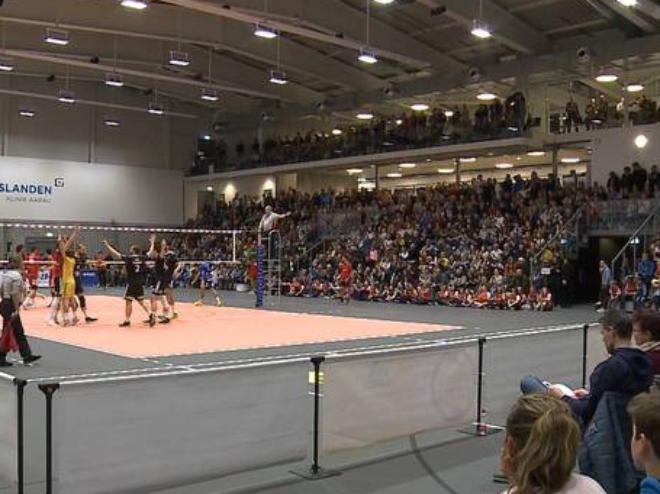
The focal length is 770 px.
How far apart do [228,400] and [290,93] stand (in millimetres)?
36241

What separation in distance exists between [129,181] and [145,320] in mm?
27775

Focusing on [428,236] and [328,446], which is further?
[428,236]

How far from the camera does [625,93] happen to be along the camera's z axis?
30.7 m

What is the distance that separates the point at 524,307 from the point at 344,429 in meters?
20.1

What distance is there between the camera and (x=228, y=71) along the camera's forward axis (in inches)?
1461

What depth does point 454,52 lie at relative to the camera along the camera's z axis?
33.3m

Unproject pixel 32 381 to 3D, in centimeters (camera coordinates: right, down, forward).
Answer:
(-382, 173, 965)

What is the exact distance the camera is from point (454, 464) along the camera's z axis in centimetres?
710

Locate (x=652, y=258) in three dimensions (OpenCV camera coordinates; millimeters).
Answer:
(10076, 362, 24658)

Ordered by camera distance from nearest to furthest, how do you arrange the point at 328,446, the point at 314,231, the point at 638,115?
the point at 328,446 → the point at 638,115 → the point at 314,231

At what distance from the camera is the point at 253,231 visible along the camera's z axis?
39457mm

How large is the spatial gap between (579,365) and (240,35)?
2474 cm

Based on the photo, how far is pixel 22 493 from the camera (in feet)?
17.1

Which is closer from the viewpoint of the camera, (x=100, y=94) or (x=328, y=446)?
(x=328, y=446)

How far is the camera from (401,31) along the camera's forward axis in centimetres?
3111

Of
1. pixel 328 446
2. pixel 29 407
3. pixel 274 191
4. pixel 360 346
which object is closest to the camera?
pixel 29 407

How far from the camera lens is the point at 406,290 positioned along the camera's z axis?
97.2 feet

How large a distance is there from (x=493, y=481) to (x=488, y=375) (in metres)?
1.79

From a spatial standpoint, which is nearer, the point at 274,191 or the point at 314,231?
the point at 314,231

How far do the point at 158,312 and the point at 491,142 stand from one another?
676 inches

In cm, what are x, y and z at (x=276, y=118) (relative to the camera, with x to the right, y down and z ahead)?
(-303, -727, 4302)

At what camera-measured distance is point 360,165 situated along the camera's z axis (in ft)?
131
